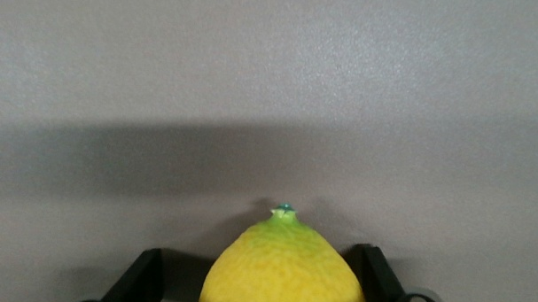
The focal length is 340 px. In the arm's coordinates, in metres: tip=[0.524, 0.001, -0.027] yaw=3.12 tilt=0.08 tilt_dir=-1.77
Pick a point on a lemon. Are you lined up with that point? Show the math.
Lemon: at (282, 287)
Where the gripper would land: (263, 253)
Error right in the picture ≈ 0.009 m
Error up in the picture ≈ 0.013 m (measured in the arm's xy plane; from this camera angle, the point appears below the landing spot)
Picture right, in the arm's axes = (cos(yaw), sin(yaw)) = (cos(3.12), sin(3.12)) = (-1.000, 0.022)
Picture up, in the arm's axes = (-sin(yaw), cos(yaw)) = (-0.022, -1.000)
Move = error right * picture right + error up * picture up = 0.009 * (-1.000, 0.022) + 0.013 * (-0.022, -1.000) = (-0.009, -0.013) m
New position = tip + move = (0.524, 0.001) + (-0.009, -0.013) = (0.515, -0.012) m
Distance to move = sqrt((-0.009)^2 + (-0.013)^2) = 0.016 m
Lined up (within 0.02 m)? 0.016 < 0.02, so yes
